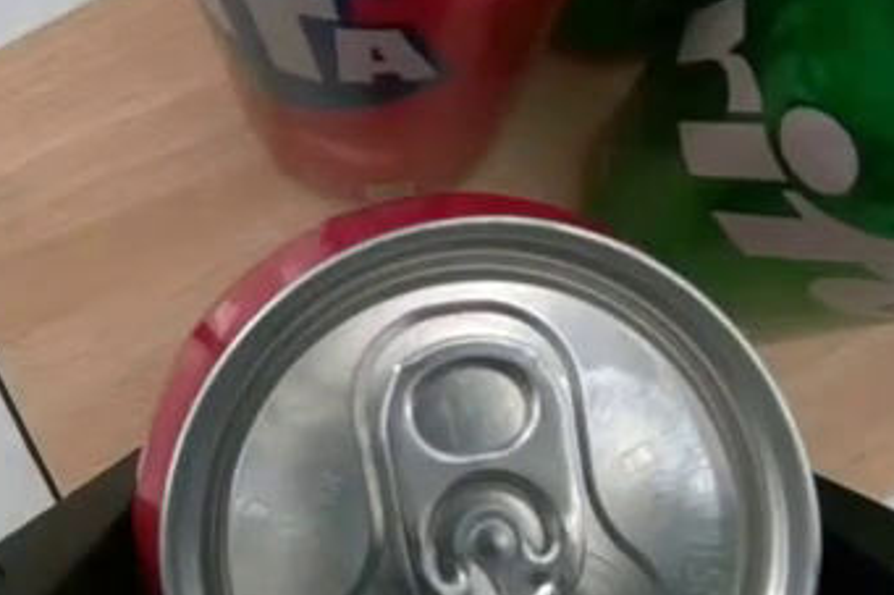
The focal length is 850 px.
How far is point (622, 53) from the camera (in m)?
0.191
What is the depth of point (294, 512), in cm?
7.6
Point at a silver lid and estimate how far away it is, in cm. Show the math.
Position in the image: (494, 507)
Edges: (166, 520), (816, 520)
Span in the image = 816 − 166 = 650 px
Physical span ≈ 5.7 cm
Depth = focal length × physical span ÷ span in the image = 850 × 5.7 ÷ 650 = 7.5 cm
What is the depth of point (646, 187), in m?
0.154
